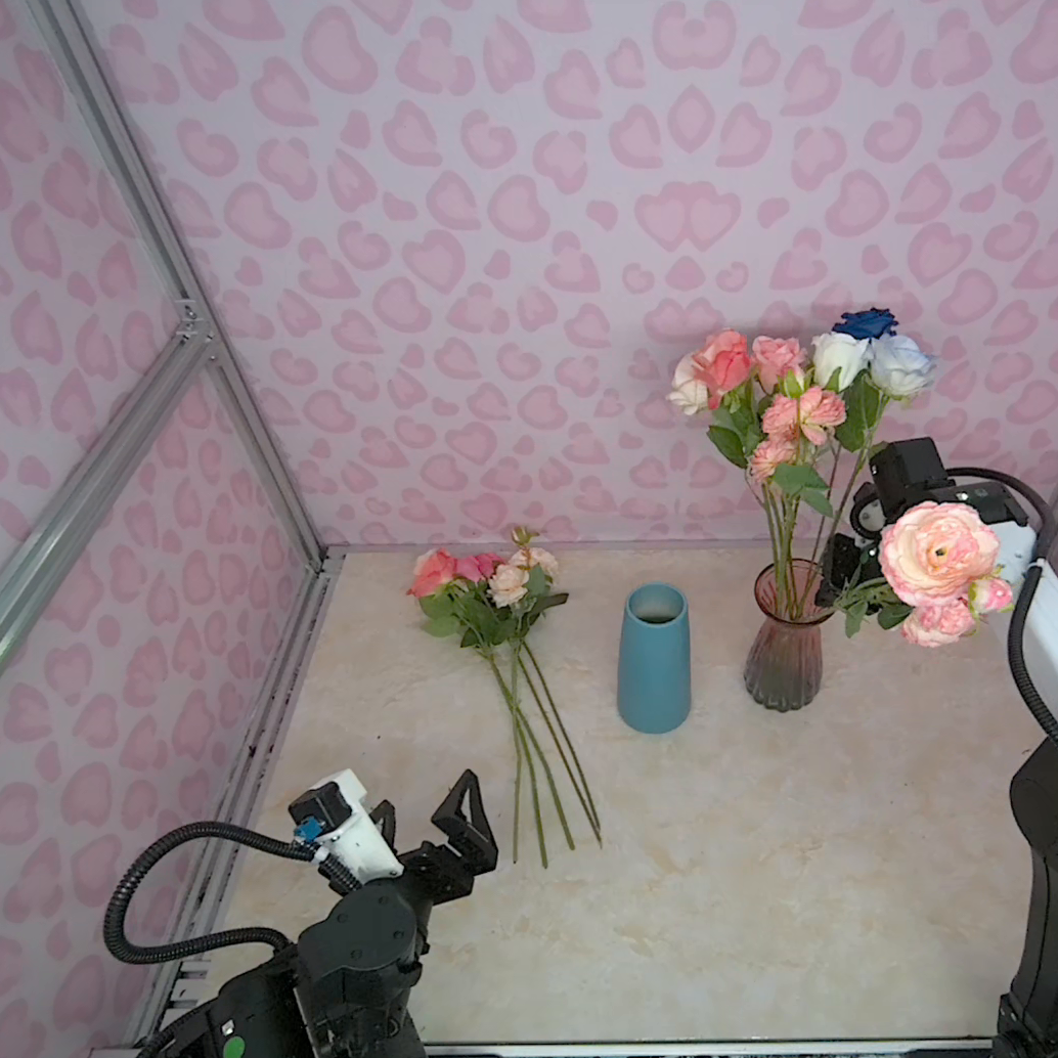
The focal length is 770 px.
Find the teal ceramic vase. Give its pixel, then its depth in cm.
(654, 666), 93.3 cm
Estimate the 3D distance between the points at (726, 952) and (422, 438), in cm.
79.4
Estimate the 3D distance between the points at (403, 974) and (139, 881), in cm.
17.1
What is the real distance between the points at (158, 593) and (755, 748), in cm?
75.4
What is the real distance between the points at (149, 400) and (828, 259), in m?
0.794
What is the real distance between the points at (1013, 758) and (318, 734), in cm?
91.3
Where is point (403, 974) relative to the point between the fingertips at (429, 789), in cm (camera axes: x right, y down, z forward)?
3.5, 8.0, -18.7
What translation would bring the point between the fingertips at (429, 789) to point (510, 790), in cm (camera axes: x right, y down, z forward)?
3.2, 5.9, 24.8
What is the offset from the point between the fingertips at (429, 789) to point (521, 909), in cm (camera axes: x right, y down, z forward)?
5.6, 17.8, 17.8
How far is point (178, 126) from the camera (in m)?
0.809
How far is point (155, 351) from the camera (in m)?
0.890
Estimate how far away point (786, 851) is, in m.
0.913
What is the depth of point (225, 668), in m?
1.046
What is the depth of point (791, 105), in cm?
80.9
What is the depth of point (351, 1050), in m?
0.648
